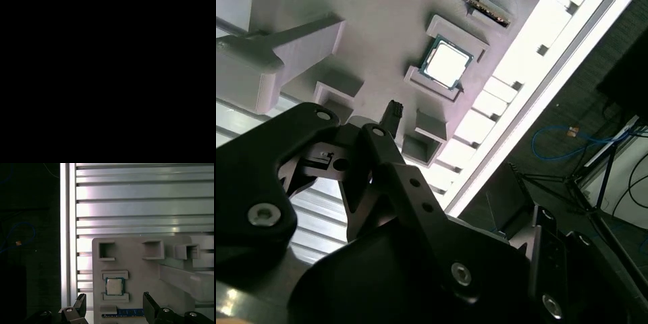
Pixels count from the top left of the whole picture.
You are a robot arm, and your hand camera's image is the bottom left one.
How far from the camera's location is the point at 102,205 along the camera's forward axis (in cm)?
30.1

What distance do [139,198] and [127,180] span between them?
1.89 inches

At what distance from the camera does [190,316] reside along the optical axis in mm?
92

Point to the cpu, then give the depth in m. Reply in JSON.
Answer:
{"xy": [115, 286], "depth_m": 0.272}

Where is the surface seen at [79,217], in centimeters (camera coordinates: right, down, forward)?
(-6.3, -6.3, 30.3)

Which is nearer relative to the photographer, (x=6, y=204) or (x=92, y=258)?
(x=92, y=258)

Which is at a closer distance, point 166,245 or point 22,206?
point 166,245

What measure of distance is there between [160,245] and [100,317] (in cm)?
19.6

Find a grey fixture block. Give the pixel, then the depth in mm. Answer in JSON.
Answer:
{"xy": [144, 273], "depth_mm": 286}

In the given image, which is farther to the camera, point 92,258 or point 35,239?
point 35,239

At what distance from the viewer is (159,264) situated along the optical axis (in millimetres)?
285

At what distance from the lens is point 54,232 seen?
3.826ft

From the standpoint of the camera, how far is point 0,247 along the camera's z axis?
1.15 meters

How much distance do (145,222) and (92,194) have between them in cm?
13.9

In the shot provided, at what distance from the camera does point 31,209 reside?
117.4cm

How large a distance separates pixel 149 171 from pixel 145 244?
16.8 centimetres

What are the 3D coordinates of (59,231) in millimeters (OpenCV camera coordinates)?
(-425, -122, 1165)

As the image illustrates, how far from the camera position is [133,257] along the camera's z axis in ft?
0.94

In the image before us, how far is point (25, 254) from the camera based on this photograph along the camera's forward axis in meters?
1.16

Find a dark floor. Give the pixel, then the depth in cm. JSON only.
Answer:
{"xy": [29, 280], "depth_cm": 114.6}

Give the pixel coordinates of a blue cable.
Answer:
(20, 226)
